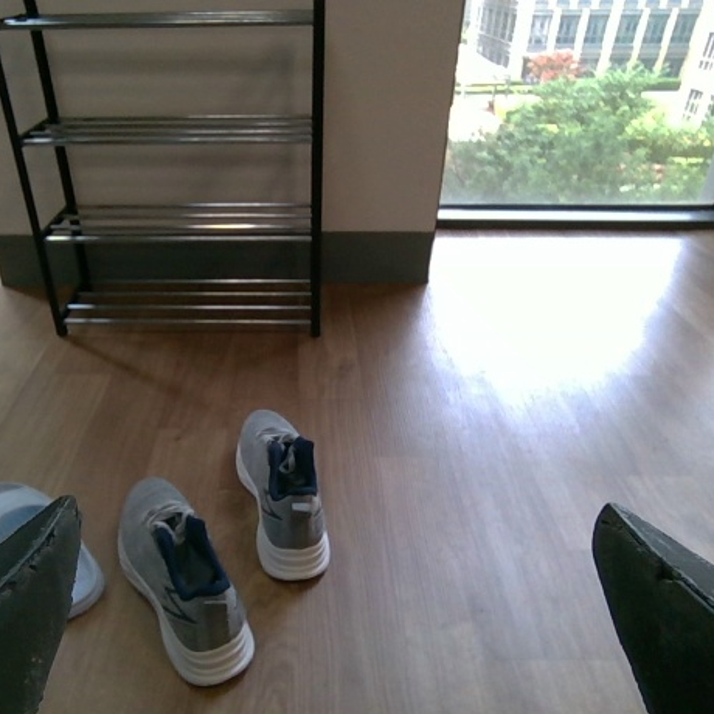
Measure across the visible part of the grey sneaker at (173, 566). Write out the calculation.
Real span ≈ 22.7 cm
Opposite edges: (135, 485), (225, 678)
Span in pixels = √((225 − 135)² + (678 − 485)²) = 213 px
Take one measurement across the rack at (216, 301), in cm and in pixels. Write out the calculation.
Real span ≈ 54.0 cm
Opposite edges: (16, 168), (322, 168)
Span in pixels = 322 − 16 = 306 px
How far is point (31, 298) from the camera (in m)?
1.344
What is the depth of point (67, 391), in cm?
103.6
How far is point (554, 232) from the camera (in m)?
1.719
